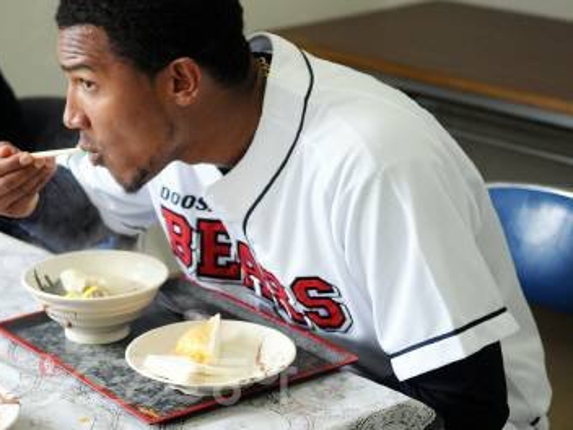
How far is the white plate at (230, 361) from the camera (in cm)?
133.3
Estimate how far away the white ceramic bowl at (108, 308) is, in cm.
142.6
